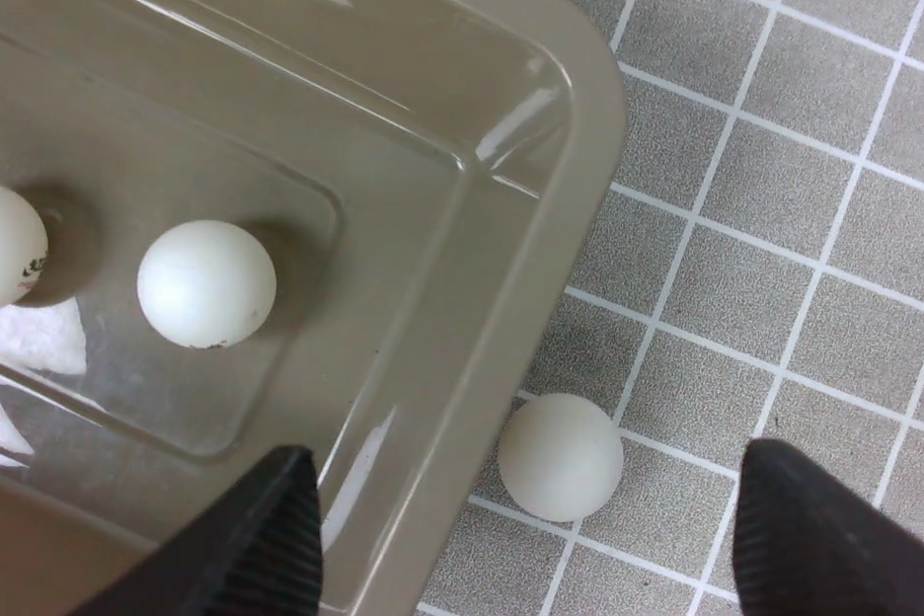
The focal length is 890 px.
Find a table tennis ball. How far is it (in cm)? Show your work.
Location: (561, 454)
Opposite edges: (560, 394), (560, 521)
Size in the image = 521 − 394 = 127 px
Physical size ≈ 3.9 cm
Distance from the camera = focal length × physical size ÷ size in the image = 890 × 3.9 ÷ 127 = 27.3 cm
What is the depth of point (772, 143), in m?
0.313
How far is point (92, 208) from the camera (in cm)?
30.9
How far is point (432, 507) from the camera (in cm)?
21.3
